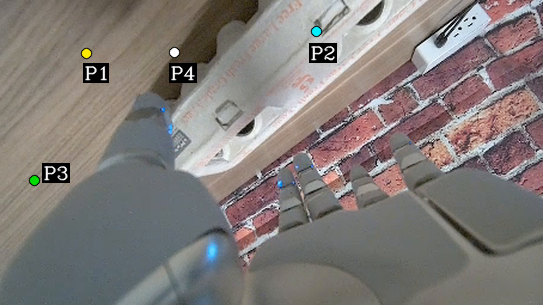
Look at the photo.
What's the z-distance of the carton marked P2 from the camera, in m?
0.167
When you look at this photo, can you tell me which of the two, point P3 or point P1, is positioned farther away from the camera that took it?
point P3
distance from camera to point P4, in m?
0.216
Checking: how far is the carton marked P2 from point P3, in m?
0.278
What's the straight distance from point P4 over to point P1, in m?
0.056
